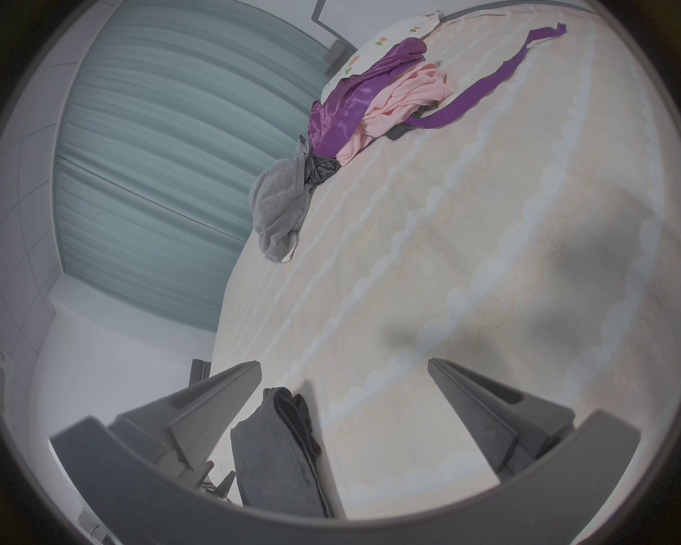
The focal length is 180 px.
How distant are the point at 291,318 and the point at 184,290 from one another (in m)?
2.24

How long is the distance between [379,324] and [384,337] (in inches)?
0.47

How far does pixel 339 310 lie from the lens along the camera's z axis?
0.622 feet

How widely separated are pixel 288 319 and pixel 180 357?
8.803ft

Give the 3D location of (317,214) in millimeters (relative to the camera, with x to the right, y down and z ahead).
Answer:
(-41, -107, 329)

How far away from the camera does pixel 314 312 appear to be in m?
0.23

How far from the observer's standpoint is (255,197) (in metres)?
0.40

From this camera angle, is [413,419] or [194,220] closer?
[413,419]

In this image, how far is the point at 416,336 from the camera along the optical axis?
0.381 feet

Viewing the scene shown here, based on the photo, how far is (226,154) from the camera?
109.1cm

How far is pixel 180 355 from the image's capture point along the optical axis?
5.733 feet

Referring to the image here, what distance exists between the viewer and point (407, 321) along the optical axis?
0.413 feet

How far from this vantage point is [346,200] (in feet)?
0.85

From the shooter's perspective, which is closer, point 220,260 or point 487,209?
point 487,209

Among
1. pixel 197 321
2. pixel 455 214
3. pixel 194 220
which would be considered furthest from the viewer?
pixel 197 321

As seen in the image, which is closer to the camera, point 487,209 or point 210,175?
point 487,209

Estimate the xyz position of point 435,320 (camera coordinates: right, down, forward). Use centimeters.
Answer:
(6.2, 3.1, 11.0)

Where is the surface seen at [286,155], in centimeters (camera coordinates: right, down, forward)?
(-41.0, -89.8, 123.2)

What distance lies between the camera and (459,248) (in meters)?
0.11

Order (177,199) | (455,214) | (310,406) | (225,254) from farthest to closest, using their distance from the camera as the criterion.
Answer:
(225,254) > (177,199) > (310,406) > (455,214)

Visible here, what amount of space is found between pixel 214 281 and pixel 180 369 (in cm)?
153.7

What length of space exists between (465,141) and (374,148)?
162 mm

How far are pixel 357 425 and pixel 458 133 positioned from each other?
0.922 ft
